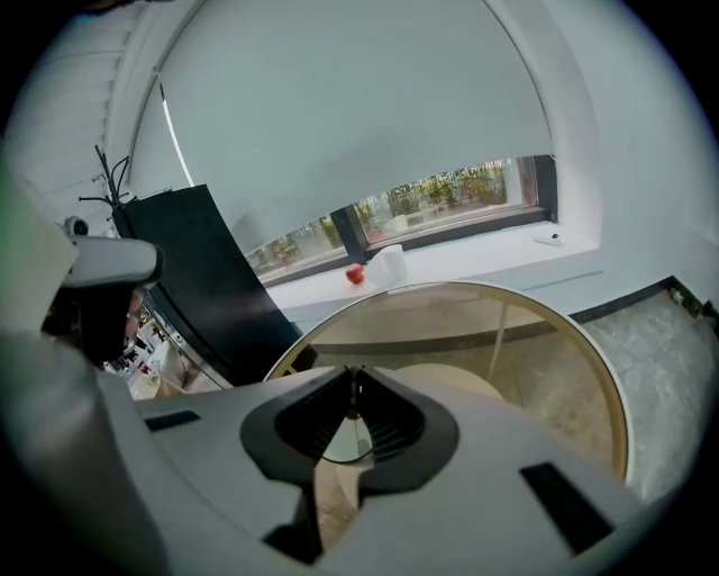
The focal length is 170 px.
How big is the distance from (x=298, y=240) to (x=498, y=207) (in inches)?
48.22

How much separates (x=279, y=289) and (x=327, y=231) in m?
0.495

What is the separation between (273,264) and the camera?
1349 millimetres

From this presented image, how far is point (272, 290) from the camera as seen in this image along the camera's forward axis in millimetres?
1116

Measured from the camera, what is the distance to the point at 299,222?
733 mm

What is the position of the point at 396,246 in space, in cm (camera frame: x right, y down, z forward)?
(13.5, -13.8, 59.4)

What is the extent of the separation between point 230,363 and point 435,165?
3.385 feet

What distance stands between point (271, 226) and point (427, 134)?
78.2 centimetres

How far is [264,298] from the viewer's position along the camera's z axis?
74.1 centimetres

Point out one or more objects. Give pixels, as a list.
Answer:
- thin spoon [352,393]

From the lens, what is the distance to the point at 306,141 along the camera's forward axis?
526mm

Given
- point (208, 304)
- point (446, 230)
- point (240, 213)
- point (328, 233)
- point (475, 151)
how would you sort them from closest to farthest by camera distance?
point (475, 151)
point (208, 304)
point (446, 230)
point (240, 213)
point (328, 233)

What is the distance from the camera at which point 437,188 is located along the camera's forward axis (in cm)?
74.1

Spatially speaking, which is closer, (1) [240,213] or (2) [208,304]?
(2) [208,304]

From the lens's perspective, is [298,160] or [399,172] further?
[298,160]

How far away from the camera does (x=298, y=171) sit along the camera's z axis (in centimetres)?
60.3

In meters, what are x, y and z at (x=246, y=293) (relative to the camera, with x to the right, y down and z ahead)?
(-0.481, 0.033, 0.659)

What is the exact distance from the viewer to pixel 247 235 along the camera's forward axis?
85.7 cm
